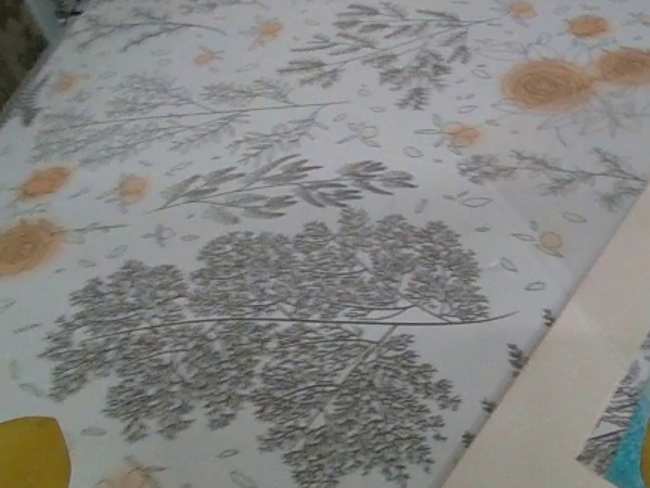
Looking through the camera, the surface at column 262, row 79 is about 0.296 m away.
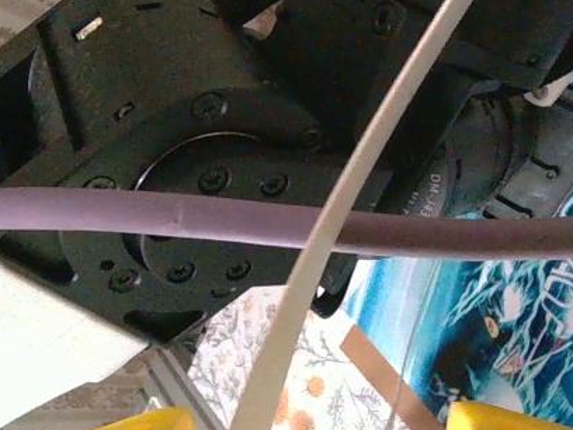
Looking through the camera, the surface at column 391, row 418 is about 0.408 m away.
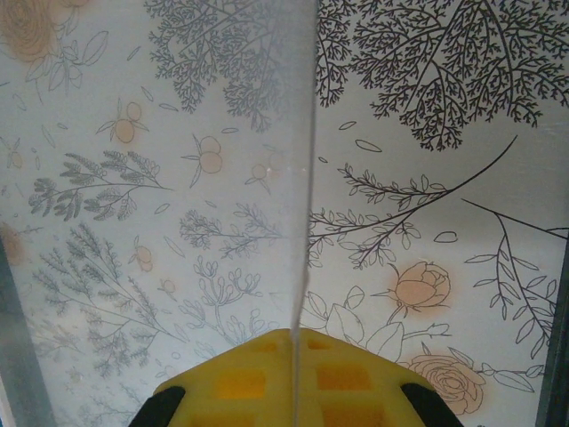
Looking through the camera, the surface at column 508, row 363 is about 0.114 m away.
